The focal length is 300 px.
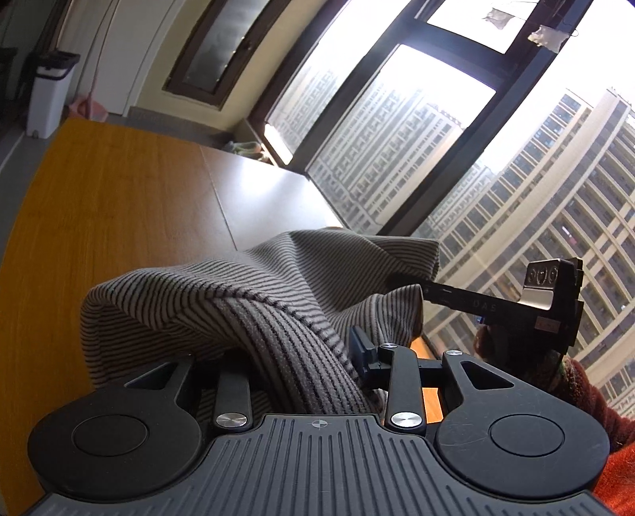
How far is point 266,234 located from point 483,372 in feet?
1.19

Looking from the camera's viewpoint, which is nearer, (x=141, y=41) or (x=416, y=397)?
(x=416, y=397)

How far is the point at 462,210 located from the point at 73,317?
1.09 m

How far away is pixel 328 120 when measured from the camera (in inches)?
56.43

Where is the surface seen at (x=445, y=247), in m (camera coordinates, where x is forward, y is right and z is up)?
(1.003, 0.474, 0.046)

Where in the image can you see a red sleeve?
[587, 401]

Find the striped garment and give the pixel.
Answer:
(246,301)

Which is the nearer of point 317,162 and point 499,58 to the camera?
point 499,58

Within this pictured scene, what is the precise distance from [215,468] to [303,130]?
1.83 metres

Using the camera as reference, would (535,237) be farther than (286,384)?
Yes

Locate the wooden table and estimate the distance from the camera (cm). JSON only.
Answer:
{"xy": [99, 206], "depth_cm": 24.7}

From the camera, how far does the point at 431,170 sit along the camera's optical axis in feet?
3.23

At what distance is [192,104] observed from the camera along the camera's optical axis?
1.70 meters

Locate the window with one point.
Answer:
[397,131]

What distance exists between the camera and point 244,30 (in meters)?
1.44

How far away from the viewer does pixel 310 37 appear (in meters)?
1.60

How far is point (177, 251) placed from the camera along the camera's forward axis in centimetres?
28.3

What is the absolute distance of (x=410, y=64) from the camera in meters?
1.12

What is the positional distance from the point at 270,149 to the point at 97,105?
118.2 centimetres

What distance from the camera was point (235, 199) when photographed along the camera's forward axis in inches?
16.96

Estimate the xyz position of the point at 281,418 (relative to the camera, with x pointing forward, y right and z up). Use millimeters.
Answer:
(62, -8, -37)
